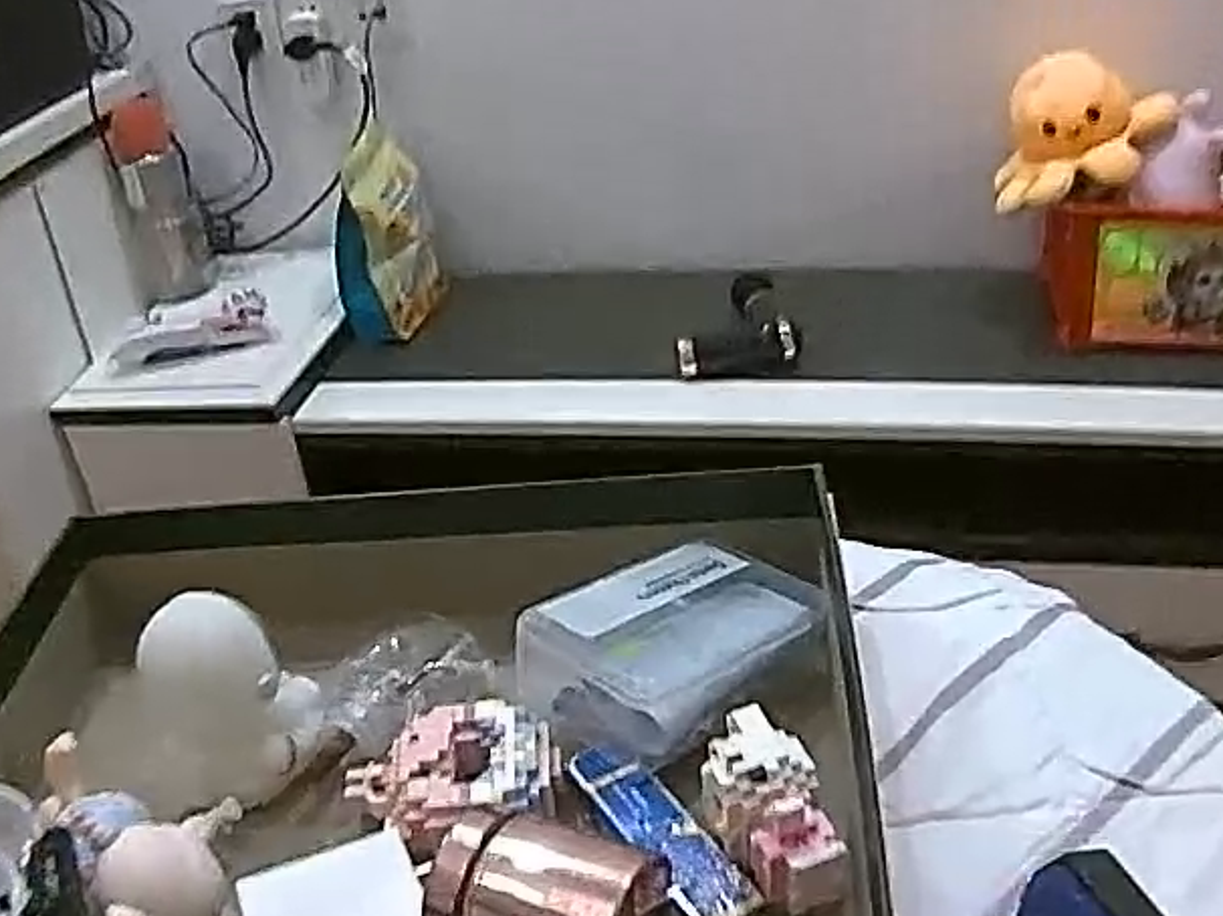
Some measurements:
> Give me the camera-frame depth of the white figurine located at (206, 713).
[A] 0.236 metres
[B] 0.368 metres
B
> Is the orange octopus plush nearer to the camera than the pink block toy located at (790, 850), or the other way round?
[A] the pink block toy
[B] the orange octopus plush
A
